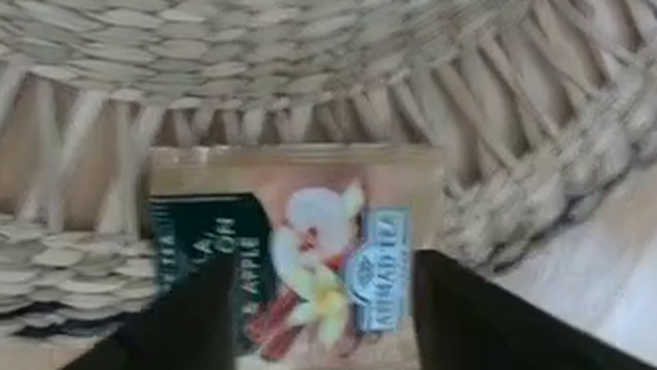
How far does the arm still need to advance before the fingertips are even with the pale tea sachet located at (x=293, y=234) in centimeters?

Approximately 5.8cm

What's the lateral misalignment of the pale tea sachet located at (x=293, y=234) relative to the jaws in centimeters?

Left 0.4cm

